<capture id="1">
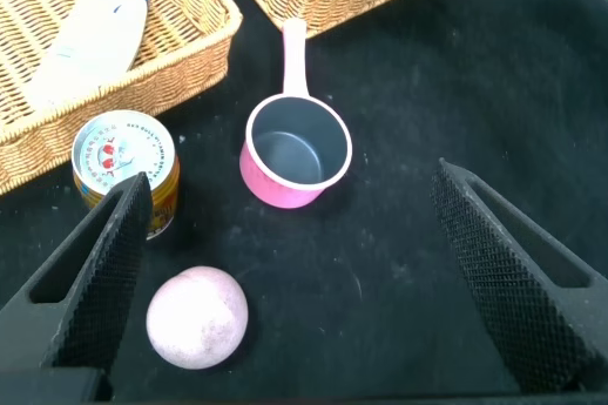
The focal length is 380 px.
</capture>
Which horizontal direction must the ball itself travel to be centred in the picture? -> right
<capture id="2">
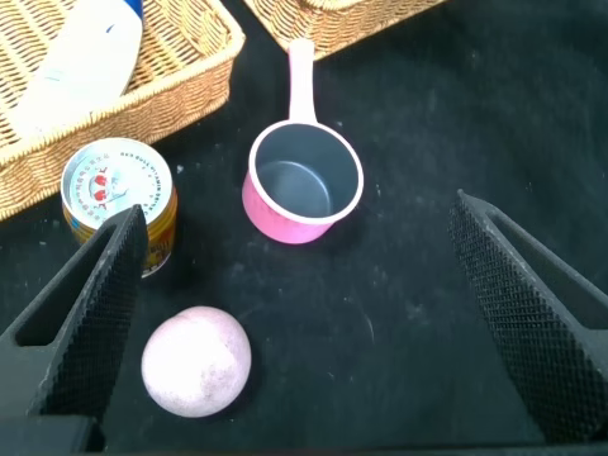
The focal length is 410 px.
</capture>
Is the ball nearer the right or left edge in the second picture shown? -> left
